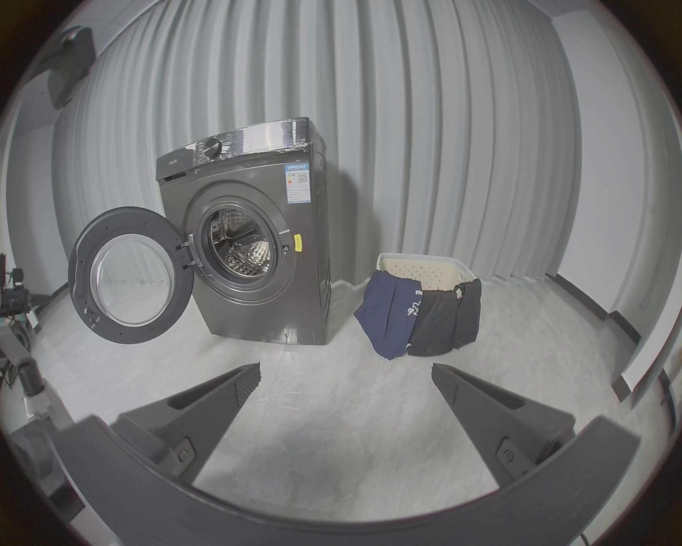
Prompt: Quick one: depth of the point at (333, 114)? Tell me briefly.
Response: Relative to the camera, the point at (333, 114) sits at a depth of 80.6 centimetres.

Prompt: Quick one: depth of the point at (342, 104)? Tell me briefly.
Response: Relative to the camera, the point at (342, 104) sits at a depth of 78.0 centimetres.

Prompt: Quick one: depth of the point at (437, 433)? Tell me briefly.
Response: Relative to the camera, the point at (437, 433) sits at a depth of 42.9 centimetres.

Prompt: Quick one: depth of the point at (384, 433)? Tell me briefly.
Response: Relative to the camera, the point at (384, 433) sits at a depth of 45.4 centimetres.

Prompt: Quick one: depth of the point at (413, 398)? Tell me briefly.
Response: Relative to the camera, the point at (413, 398) sits at a depth of 55.5 centimetres.

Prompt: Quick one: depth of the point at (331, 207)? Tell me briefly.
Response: Relative to the camera, the point at (331, 207) sits at a depth of 102.5 centimetres.

